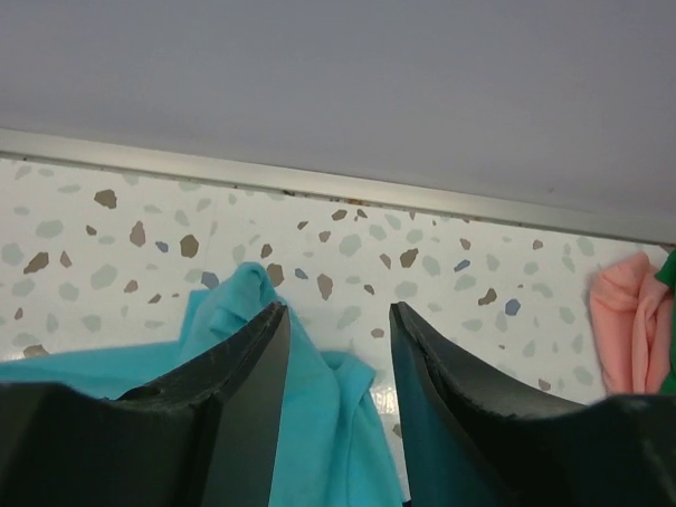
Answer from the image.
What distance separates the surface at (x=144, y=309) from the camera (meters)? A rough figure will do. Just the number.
0.33
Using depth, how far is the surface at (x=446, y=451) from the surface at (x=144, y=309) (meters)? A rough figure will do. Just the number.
0.30
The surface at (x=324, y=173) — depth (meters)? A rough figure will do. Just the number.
0.39
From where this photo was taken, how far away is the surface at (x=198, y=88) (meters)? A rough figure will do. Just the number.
0.31
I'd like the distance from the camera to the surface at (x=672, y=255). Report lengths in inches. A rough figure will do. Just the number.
14
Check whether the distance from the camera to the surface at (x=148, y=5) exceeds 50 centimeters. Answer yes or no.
no
